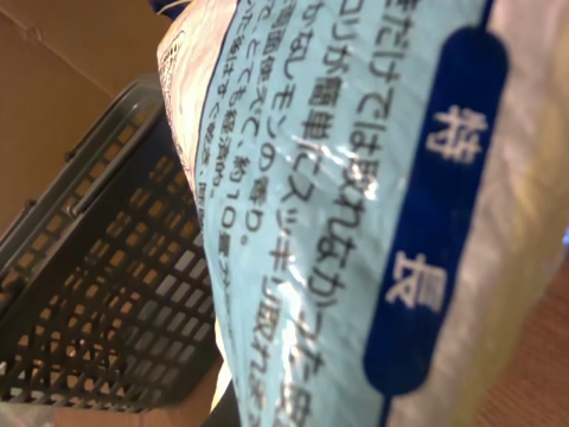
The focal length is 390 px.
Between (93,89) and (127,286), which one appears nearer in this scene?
(127,286)

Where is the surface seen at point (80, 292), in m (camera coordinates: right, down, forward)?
(-0.213, 0.082, 0.403)

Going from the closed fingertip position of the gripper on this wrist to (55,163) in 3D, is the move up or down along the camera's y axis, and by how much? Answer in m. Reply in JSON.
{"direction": "up", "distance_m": 0.133}

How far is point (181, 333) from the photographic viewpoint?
1.614 ft

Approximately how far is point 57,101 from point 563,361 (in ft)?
2.765

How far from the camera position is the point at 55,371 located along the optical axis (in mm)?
421

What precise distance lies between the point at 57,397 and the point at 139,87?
16.65 inches

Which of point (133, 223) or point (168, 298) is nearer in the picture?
point (133, 223)

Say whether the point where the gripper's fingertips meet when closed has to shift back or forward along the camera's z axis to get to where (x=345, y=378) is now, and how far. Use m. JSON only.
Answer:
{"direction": "back", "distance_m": 0.039}

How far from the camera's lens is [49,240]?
610 millimetres

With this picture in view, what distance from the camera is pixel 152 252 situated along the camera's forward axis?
1.419 ft

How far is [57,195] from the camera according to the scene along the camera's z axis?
59.9 centimetres

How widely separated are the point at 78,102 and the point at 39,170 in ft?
0.493

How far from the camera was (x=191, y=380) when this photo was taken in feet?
1.733

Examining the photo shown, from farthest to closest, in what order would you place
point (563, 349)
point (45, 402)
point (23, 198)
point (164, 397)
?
point (23, 198), point (164, 397), point (45, 402), point (563, 349)

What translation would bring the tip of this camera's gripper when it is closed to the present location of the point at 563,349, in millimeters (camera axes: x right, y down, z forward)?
(217, 71, 199)

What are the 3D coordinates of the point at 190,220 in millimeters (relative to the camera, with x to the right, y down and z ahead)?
(-108, 7, 444)

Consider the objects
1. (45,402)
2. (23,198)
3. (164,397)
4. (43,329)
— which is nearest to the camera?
(43,329)

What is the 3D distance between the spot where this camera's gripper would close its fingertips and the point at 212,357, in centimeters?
47.8

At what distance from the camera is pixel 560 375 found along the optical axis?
0.941 ft

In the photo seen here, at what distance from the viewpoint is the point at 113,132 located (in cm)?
61.2

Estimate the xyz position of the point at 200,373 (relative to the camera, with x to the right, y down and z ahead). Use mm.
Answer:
(-115, 220, 532)

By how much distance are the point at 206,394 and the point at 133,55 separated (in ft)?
2.082

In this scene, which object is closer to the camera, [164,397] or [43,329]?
[43,329]

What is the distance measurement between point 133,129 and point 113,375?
1.204 ft

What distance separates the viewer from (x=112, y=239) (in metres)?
0.401

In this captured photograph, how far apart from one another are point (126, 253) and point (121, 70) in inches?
19.50
